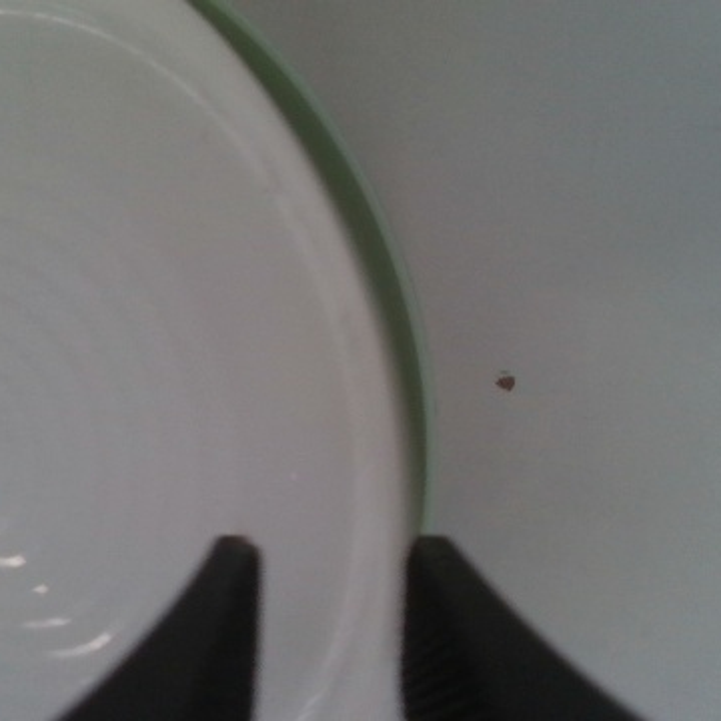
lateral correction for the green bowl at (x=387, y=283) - right 14 mm
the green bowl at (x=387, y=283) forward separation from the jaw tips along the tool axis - 72 mm
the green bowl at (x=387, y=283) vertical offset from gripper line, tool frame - up 23 mm
